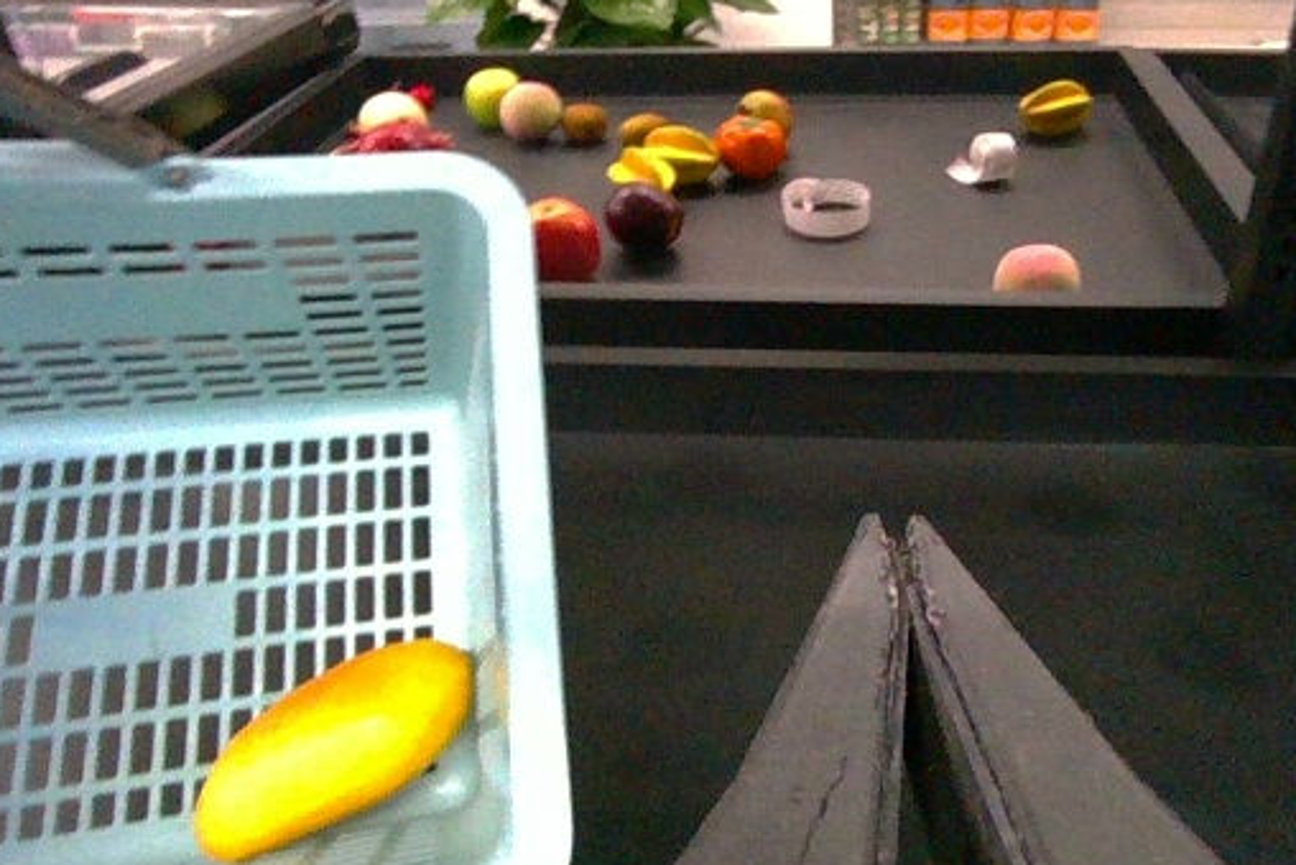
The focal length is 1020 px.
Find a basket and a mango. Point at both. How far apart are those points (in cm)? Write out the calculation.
Basket: pixel (261, 447), depth ≈ 52.1 cm
Mango: pixel (368, 723), depth ≈ 42.9 cm
Difference across the image ≈ 14.0 cm
Depth difference = 52.1 - 42.9 = 9.2 cm
Straight-line distance = sqrt(difference across the image^2 + depth difference^2) = sqrt(14.0^2 + 9.2^2) = 16.8 cm
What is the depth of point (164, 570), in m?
0.49
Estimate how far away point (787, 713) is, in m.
0.07
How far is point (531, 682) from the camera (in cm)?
33.4
